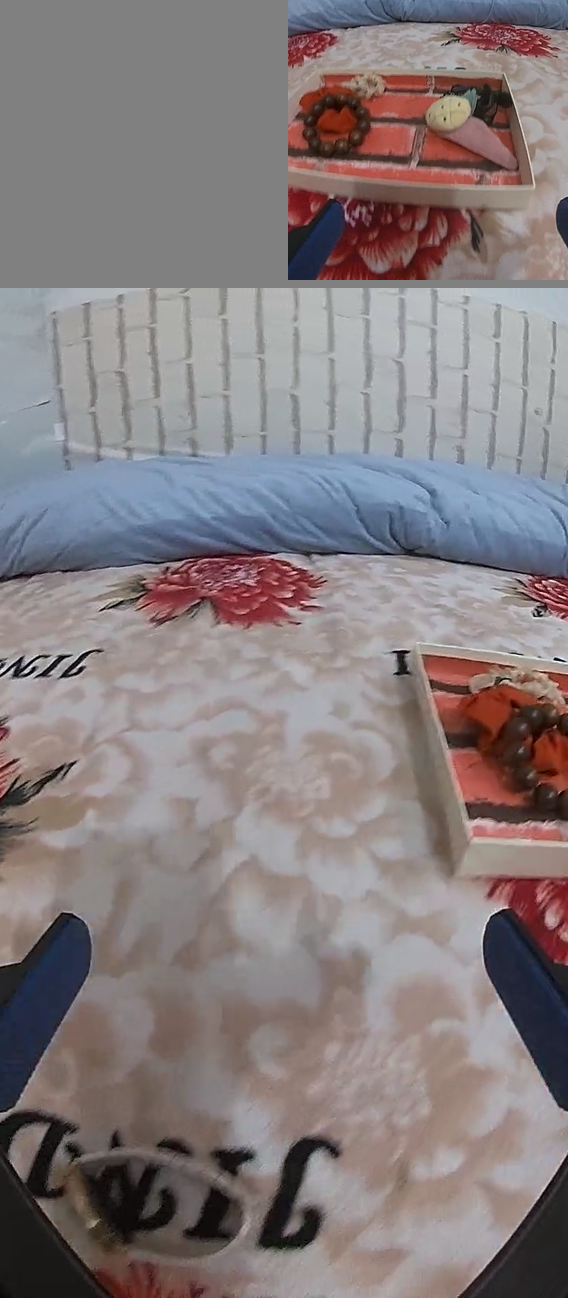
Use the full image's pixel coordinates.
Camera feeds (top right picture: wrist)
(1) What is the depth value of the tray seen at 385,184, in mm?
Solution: 230 millimeters
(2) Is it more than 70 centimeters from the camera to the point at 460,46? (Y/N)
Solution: N
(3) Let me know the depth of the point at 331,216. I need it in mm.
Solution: 101 millimeters
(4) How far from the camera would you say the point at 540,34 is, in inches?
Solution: 25.4 inches
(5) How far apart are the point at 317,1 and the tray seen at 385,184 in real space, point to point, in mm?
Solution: 748 millimeters
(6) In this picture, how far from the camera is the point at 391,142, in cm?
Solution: 32.1 centimeters
